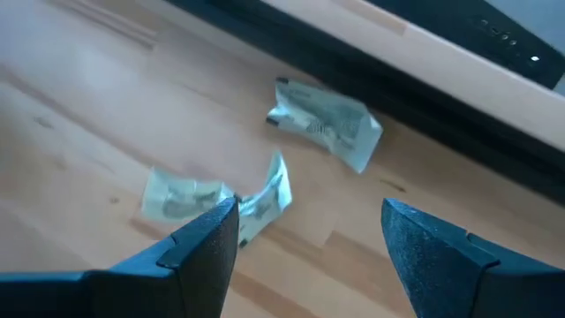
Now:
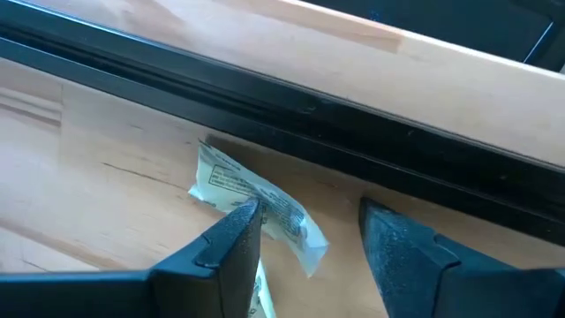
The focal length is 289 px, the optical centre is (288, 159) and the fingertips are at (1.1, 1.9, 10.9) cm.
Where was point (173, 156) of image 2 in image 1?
[254, 91]
